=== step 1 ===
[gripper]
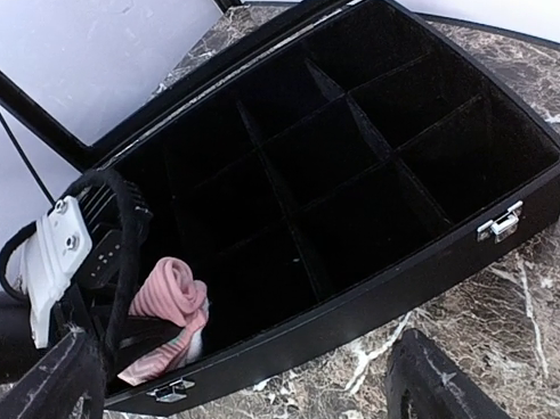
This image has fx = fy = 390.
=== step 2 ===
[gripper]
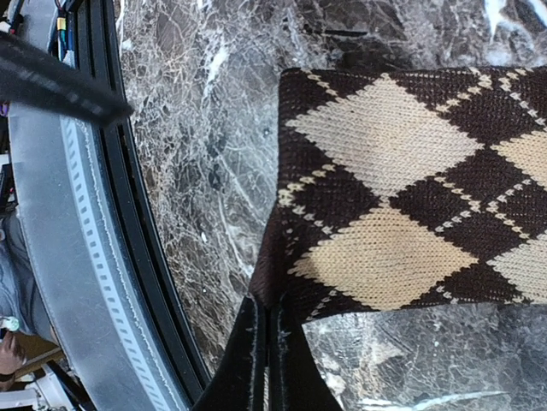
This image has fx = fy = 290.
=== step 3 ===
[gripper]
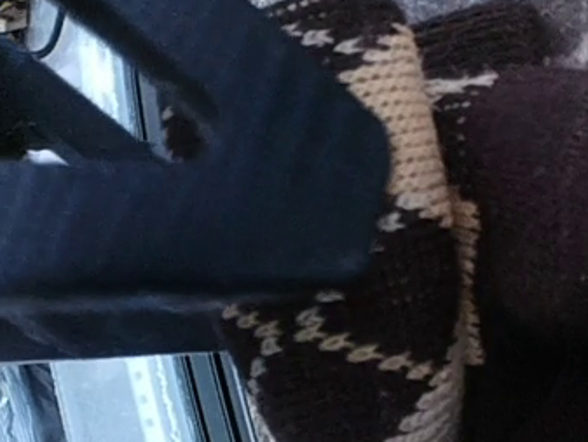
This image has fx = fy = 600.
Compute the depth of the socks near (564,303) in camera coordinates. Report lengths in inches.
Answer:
2.4
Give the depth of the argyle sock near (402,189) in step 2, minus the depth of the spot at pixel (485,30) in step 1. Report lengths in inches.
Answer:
-10.5
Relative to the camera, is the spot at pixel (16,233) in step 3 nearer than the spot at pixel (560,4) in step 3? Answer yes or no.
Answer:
yes
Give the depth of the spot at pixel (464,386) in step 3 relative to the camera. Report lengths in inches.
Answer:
2.8
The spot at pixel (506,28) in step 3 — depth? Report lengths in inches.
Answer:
3.0
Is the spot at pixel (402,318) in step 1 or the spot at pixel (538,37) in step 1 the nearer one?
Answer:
spot at pixel (402,318) in step 1
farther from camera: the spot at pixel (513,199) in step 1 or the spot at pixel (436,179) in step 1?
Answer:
spot at pixel (436,179) in step 1
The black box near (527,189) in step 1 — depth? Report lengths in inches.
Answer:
7.3
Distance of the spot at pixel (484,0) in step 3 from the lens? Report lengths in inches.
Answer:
3.3
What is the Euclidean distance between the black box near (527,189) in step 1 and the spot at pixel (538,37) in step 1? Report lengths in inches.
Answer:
10.2
